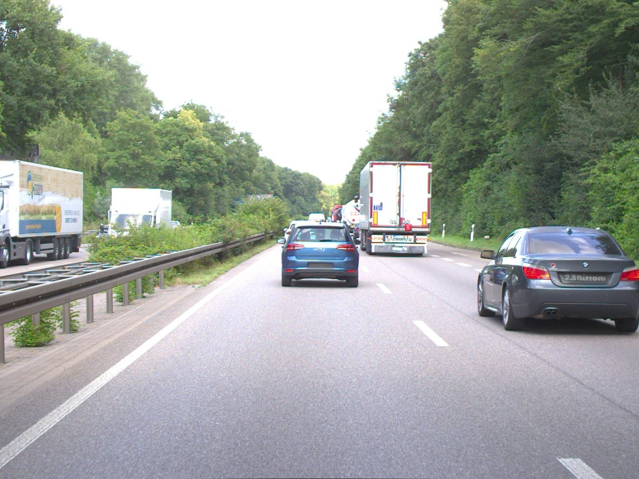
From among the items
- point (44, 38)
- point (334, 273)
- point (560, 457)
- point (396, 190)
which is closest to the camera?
point (560, 457)

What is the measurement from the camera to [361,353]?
15.6m

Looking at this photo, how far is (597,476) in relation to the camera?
827cm

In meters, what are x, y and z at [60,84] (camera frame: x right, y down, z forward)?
(-14.80, -8.85, 78.15)

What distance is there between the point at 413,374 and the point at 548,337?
16.2 feet

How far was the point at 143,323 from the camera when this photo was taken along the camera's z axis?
1965cm

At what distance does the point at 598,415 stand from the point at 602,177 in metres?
42.9

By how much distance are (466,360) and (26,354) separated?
16.7 ft

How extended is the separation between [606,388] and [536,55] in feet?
173

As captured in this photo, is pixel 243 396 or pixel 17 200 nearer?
pixel 243 396

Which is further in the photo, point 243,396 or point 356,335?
point 356,335

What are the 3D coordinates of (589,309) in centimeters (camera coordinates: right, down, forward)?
(338, 87, 1716)

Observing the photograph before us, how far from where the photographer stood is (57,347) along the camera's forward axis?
16.4 meters

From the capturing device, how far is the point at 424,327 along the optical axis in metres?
19.5

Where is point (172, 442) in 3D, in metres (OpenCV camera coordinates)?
(-1.00, 1.38, 9.36)

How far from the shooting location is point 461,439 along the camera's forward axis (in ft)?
31.3

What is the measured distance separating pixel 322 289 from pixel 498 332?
1079 cm

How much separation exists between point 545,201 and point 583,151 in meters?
12.0

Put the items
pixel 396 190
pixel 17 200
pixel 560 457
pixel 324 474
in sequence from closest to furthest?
pixel 324 474, pixel 560 457, pixel 17 200, pixel 396 190

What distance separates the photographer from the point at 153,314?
21.6 meters

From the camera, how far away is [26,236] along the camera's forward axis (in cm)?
5132

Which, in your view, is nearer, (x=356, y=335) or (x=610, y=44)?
(x=356, y=335)

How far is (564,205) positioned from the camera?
66.8m
